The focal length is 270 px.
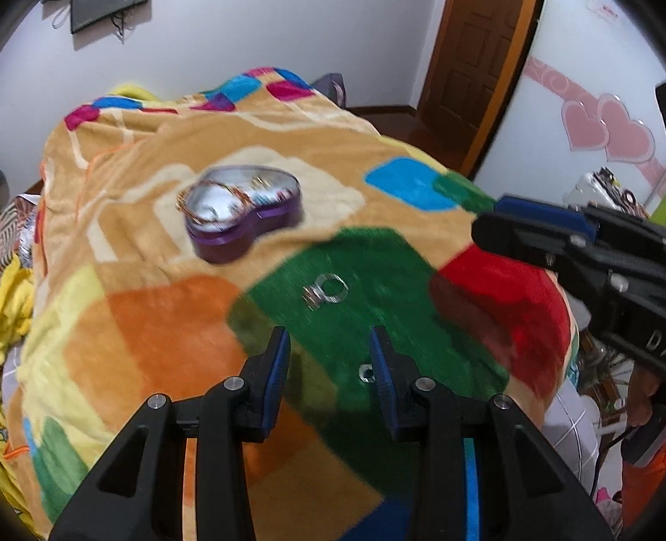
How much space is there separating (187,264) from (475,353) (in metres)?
0.224

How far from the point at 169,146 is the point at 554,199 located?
1232 millimetres

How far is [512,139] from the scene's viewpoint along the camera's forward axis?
33.41 inches

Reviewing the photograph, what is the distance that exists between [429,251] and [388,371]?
142mm

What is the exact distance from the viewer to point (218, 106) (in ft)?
1.869

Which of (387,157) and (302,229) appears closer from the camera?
(302,229)

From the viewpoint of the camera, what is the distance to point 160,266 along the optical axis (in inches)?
7.07

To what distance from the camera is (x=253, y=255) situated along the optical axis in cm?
20.0

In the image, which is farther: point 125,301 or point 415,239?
point 415,239

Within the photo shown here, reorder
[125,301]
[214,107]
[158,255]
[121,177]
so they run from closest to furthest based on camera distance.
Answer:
[125,301]
[158,255]
[121,177]
[214,107]

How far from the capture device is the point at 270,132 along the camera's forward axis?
0.307 m

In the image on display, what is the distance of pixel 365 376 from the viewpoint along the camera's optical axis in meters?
0.147

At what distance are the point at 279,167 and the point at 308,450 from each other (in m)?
0.269

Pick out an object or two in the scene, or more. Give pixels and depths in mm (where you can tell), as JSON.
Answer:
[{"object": "purple heart-shaped tin", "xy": [244, 213], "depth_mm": 183}, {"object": "wooden door", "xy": [472, 63], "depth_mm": 1205}, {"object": "silver ring", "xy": [328, 289]}]

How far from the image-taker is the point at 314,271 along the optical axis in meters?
0.194

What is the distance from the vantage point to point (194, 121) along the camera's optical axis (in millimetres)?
290

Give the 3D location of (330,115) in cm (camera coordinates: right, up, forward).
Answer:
(-0.6, 37.6, 56.5)

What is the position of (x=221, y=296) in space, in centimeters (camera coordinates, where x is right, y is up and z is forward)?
(-7.9, -1.9, 17.4)
